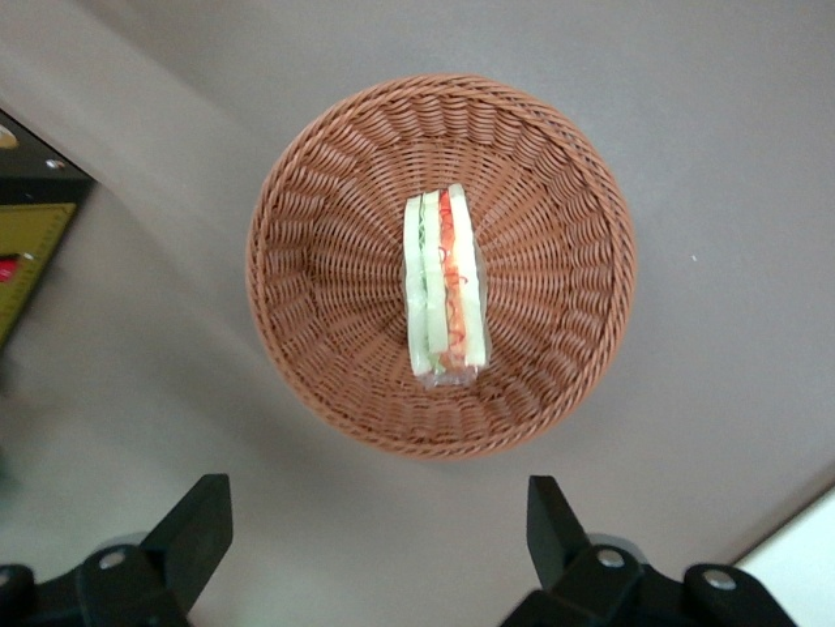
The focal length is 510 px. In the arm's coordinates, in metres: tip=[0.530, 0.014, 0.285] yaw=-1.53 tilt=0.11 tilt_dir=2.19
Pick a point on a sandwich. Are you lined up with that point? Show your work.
Sandwich: at (444, 288)
Spot straight below the gripper: (423, 344)
Error right in the image ≈ 0.012 m
Error up in the image ≈ 0.034 m
Image right, in the arm's axes = (cos(yaw), sin(yaw)) = (cos(-1.53), sin(-1.53)) = (0.041, -0.999)
Image up, in the arm's axes = (-sin(yaw), cos(yaw)) = (0.999, 0.041)
Move = error right × image right + error up × image up = 0.012 × (0.041, -0.999) + 0.034 × (0.999, 0.041) = (0.034, -0.011) m
Goal = tip + move = (0.530, 0.014) + (0.034, -0.011) = (0.564, 0.003) m
Length of the move = √(0.034² + (-0.011)²) = 0.036 m
Lined up (within 0.02 m)? 0.036 ≥ 0.02, so no
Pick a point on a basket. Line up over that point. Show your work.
Basket: at (326, 182)
Spot straight below the gripper: (423, 344)
Error right in the image ≈ -0.084 m
Error up in the image ≈ 0.107 m
Image right, in the arm's axes = (cos(yaw), sin(yaw)) = (cos(-1.53), sin(-1.53)) = (0.041, -0.999)
Image up, in the arm's axes = (-sin(yaw), cos(yaw)) = (0.999, 0.041)
Move = error right × image right + error up × image up = -0.084 × (0.041, -0.999) + 0.107 × (0.999, 0.041) = (0.103, 0.088) m
Goal = tip + move = (0.530, 0.014) + (0.103, 0.088) = (0.633, 0.102) m
Length of the move = √(0.103² + 0.088²) = 0.135 m
Already lined up (within 0.02 m)? 0.135 ≥ 0.02, so no
